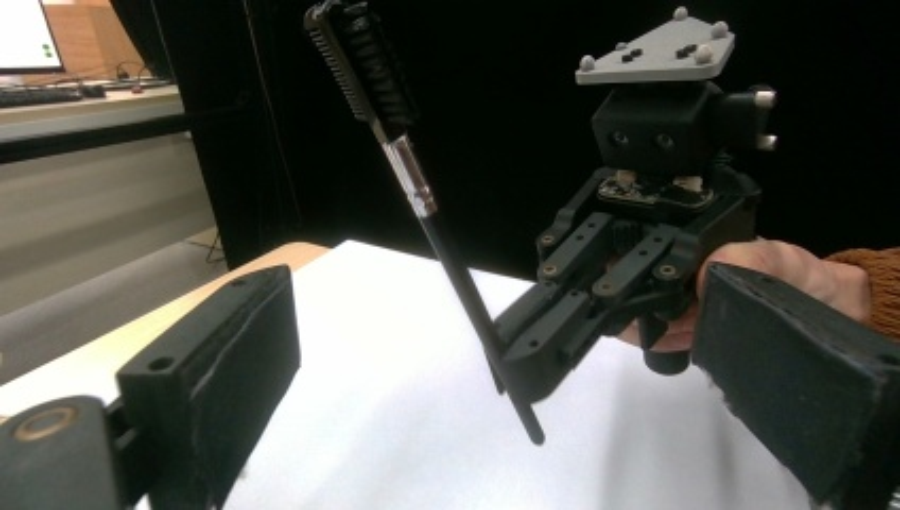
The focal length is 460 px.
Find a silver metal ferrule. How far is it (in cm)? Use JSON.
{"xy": [397, 147], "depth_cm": 10.0}
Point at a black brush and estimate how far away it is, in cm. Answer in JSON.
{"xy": [342, 24], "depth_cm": 8.6}
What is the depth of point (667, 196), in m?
0.183
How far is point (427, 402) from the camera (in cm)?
35.0
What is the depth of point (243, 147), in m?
1.290
